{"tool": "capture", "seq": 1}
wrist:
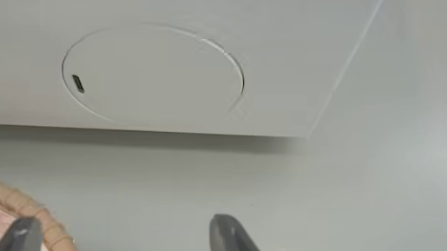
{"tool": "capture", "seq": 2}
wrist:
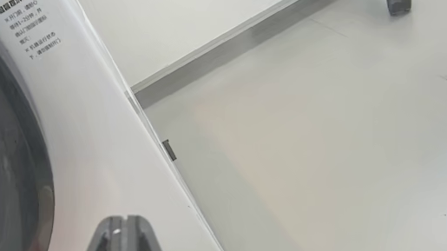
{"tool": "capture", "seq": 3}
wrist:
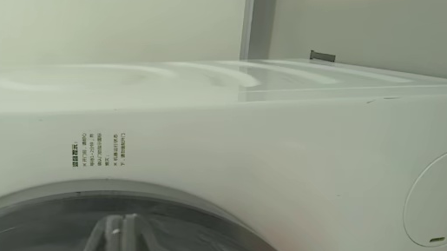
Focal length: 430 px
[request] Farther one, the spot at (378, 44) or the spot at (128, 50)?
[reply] The spot at (128, 50)
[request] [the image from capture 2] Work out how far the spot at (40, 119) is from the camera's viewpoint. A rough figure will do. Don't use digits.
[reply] Thirty-seven centimetres
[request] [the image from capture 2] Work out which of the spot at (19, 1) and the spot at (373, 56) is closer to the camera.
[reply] The spot at (19, 1)
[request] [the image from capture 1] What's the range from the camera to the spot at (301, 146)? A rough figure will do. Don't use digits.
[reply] Thirty-four centimetres
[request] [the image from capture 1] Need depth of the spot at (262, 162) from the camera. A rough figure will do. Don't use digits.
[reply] Thirty-three centimetres
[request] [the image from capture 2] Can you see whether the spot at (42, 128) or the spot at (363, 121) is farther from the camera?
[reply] The spot at (363, 121)
